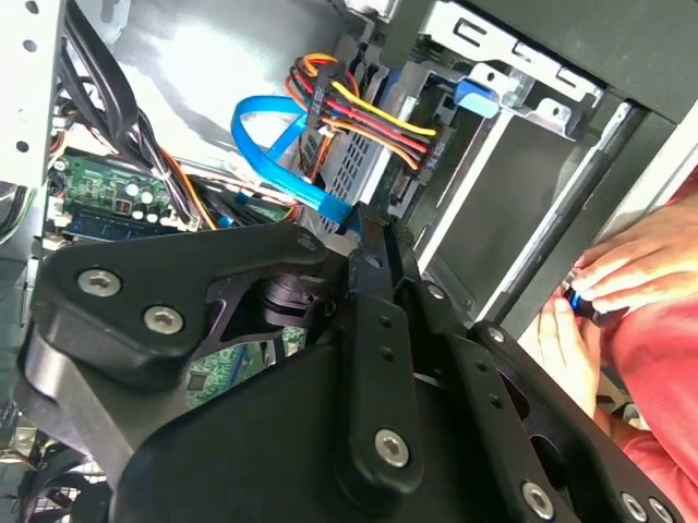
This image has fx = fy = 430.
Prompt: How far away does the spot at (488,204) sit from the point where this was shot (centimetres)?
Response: It's 25.9 centimetres away.

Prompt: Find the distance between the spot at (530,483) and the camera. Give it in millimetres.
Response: I'd estimate 69 millimetres.

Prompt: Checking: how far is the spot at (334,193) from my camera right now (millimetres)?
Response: 229 millimetres, roughly.

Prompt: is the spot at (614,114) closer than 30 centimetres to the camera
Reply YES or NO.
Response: YES

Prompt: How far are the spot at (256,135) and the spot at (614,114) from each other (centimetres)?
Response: About 22.2 centimetres, straight-line.

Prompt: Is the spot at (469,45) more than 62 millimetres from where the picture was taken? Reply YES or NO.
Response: YES

